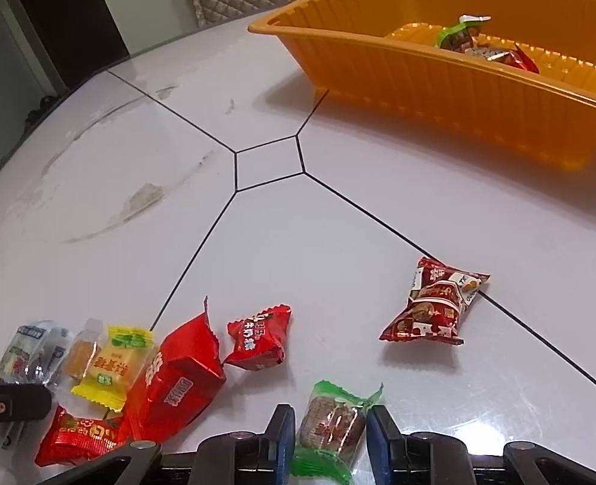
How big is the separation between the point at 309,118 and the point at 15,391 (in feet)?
0.869

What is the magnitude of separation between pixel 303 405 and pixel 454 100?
0.650ft

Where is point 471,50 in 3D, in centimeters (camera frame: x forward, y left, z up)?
(29.1, -12.3, 14.5)

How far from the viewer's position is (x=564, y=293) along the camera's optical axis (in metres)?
0.185

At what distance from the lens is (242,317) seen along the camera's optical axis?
223mm

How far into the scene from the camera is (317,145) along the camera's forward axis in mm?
305

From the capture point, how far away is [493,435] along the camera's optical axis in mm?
153

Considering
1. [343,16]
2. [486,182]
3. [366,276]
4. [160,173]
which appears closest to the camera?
[366,276]

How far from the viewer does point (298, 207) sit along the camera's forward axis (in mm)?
266

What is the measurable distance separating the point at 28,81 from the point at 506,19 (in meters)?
3.161

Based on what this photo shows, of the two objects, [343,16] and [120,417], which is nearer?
[120,417]

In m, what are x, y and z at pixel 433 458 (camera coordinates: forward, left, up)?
(0.078, -0.027, -0.042)

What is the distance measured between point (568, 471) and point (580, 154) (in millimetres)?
216

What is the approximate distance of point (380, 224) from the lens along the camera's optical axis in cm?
24.1

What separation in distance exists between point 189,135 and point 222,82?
8.7 centimetres

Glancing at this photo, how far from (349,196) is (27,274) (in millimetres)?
248

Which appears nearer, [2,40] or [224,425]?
[224,425]

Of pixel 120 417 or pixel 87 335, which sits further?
pixel 87 335

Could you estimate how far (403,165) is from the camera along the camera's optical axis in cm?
27.0

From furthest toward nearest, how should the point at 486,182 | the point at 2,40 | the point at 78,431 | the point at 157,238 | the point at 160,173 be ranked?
the point at 2,40, the point at 160,173, the point at 157,238, the point at 486,182, the point at 78,431

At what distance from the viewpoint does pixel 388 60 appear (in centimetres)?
26.4

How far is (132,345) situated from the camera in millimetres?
215

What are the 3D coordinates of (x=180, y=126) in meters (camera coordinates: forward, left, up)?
(0.378, 0.103, 0.104)
